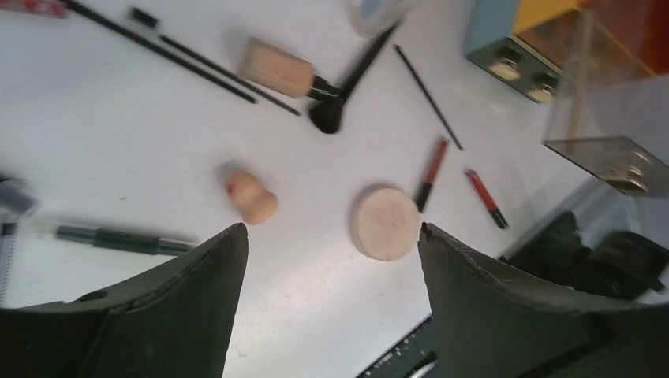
Query: To carry the sponge over to the disc, should the arm head toward the right side of the frame?
Result: yes
Query: Once the picture is given a quarter turn to the right, is the disc positioned lower or higher than the sponge?
Result: lower
